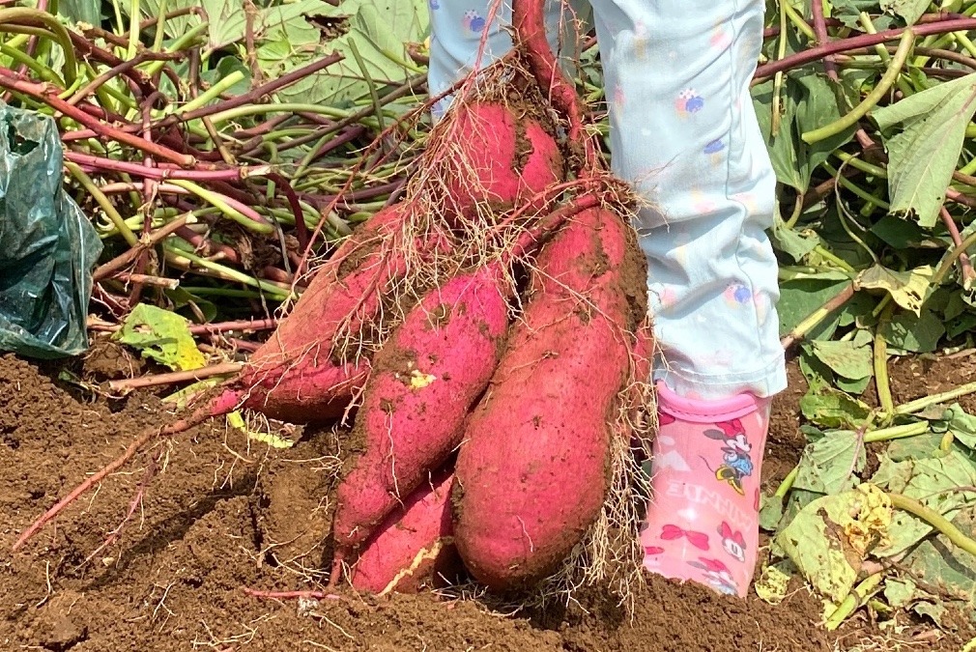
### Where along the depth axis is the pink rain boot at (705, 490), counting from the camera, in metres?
About 1.039 m.

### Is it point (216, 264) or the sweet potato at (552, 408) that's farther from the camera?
The farther one is point (216, 264).

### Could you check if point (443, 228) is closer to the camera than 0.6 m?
nope

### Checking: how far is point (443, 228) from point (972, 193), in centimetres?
Estimated: 57.5 cm.

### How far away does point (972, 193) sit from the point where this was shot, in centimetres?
Approximately 125.6 cm.

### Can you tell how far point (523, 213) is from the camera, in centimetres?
96.9 cm from the camera.

